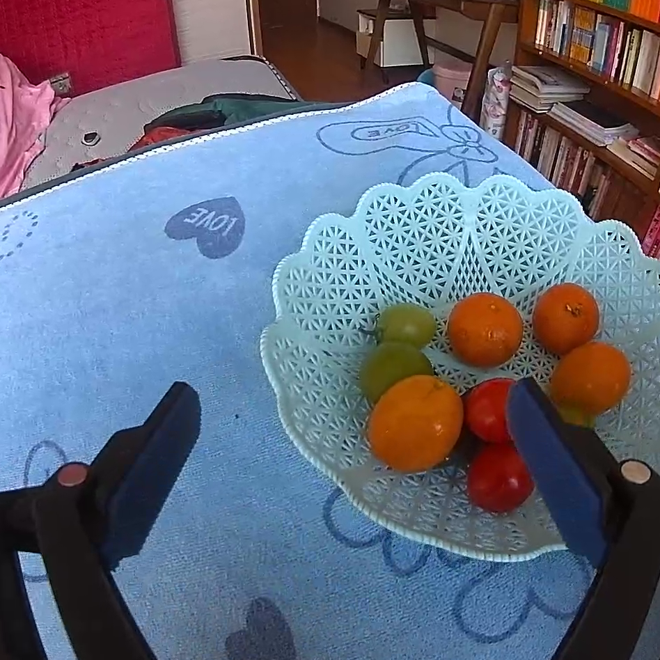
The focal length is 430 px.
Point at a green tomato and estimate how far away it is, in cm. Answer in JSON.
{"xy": [390, 361], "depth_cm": 19.0}
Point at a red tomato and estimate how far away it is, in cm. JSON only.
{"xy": [498, 481], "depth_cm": 14.2}
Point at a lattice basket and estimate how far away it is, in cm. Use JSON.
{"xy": [433, 242], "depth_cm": 26.1}
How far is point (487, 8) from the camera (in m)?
1.412
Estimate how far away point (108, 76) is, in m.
2.336
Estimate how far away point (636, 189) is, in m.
1.227
